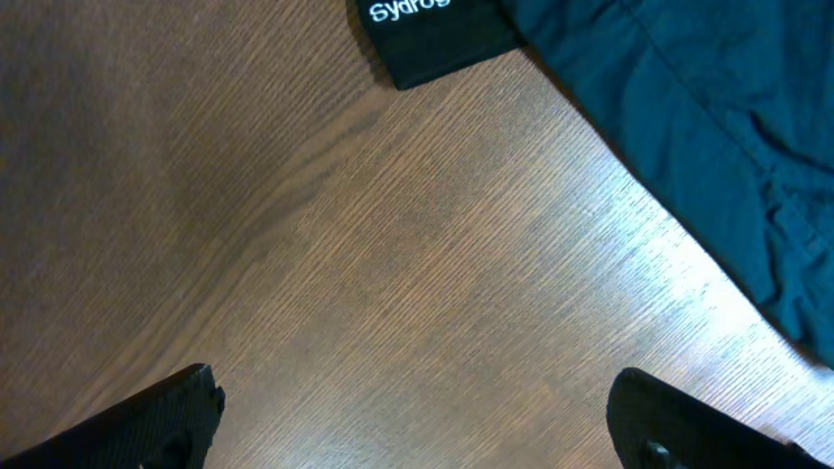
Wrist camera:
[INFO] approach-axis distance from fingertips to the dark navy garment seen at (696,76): 15.6 cm
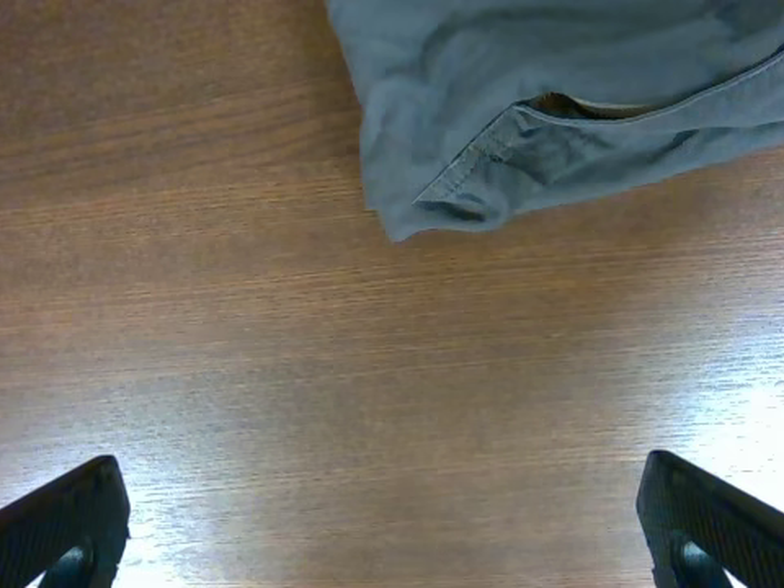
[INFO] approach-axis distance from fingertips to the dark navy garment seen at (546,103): 14.2 cm
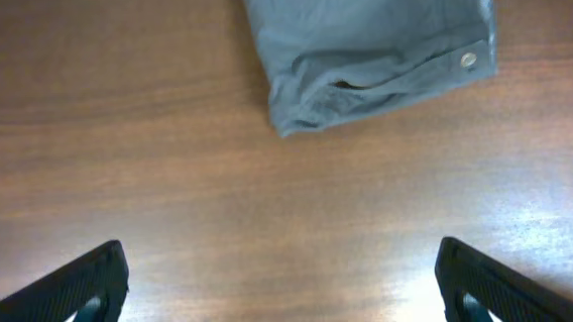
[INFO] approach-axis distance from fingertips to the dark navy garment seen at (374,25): 31.2 cm
